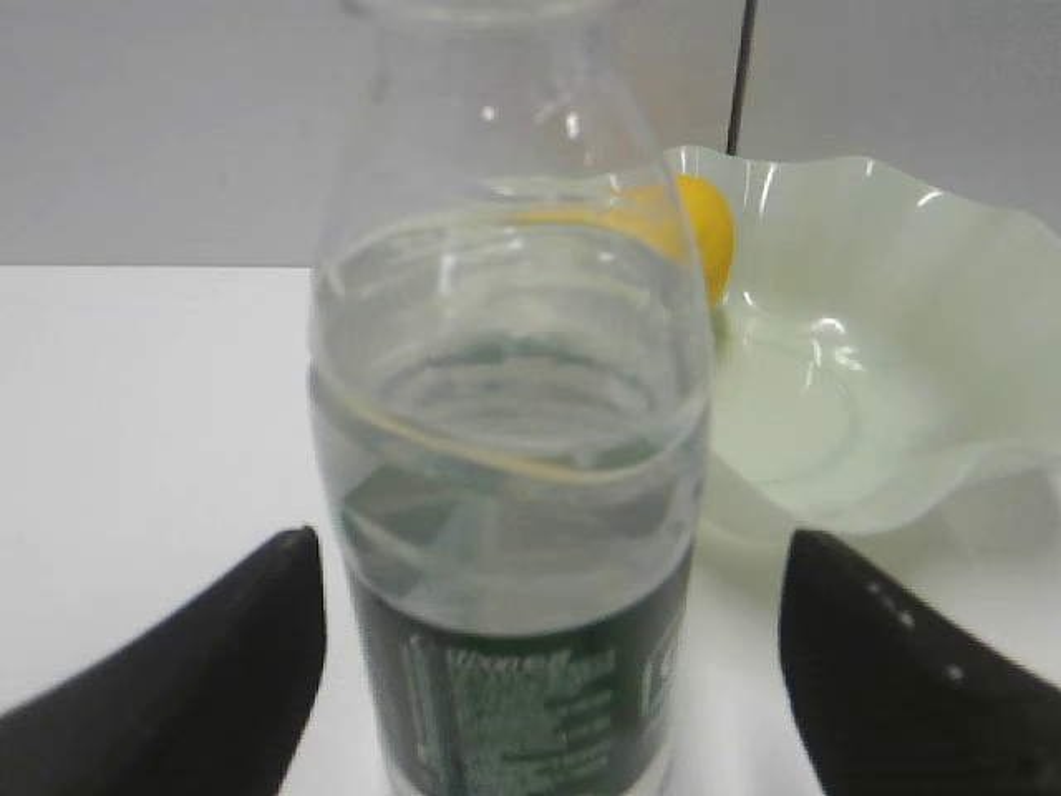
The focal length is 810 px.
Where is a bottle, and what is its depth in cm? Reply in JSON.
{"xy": [509, 327], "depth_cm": 28.4}
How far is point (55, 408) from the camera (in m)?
0.293
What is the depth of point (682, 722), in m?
0.186
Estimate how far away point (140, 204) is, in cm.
37.4
